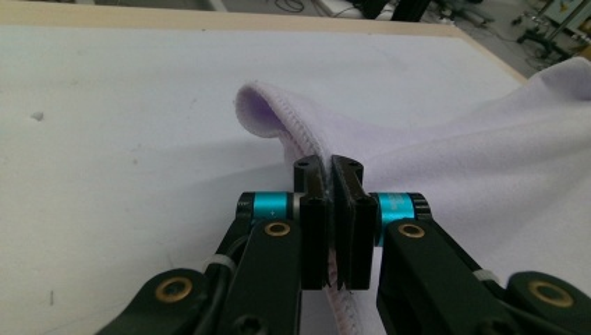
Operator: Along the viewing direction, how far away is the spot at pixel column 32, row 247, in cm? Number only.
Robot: 12.3
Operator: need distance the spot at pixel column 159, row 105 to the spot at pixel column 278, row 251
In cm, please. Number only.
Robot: 16.4
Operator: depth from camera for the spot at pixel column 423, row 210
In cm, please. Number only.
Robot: 8.1
